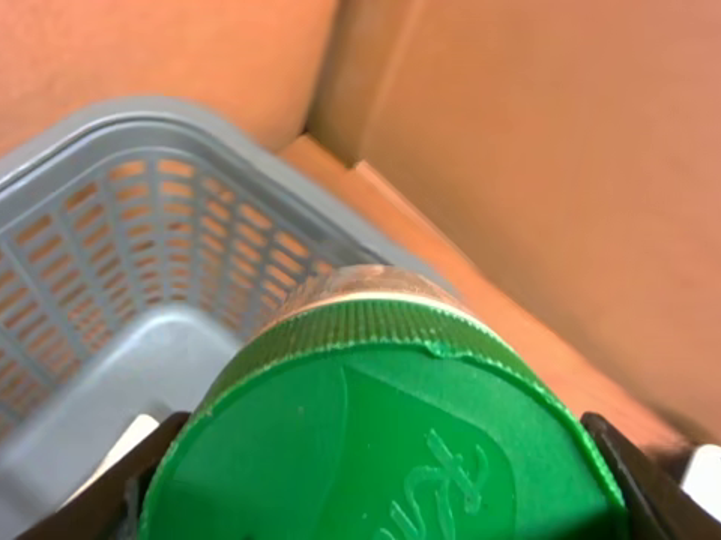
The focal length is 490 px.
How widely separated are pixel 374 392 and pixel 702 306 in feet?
1.987

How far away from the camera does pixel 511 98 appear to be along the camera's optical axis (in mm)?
545

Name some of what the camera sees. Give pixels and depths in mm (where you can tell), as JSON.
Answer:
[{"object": "basket", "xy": [41, 285], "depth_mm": 336}, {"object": "jar", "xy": [359, 288]}]

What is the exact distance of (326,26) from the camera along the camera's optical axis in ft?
2.035

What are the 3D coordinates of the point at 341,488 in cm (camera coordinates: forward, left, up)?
(6.7, 0.3, -3.0)

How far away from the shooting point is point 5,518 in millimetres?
393

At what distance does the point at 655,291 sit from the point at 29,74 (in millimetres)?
643

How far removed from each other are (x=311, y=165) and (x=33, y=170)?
0.458m

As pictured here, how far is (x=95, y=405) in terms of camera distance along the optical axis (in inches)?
17.69

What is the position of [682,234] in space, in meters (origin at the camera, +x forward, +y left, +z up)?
(0.507, -0.336, 0.037)

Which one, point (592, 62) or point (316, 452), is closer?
point (316, 452)

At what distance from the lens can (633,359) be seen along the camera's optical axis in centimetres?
65.2

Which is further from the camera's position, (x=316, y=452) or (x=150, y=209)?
(x=150, y=209)

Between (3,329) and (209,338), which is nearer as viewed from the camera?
(3,329)

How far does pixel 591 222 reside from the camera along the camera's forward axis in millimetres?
570

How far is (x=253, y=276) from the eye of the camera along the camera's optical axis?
0.408m

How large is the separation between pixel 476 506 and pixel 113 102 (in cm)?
31.9

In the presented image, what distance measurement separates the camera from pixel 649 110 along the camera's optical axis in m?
0.457
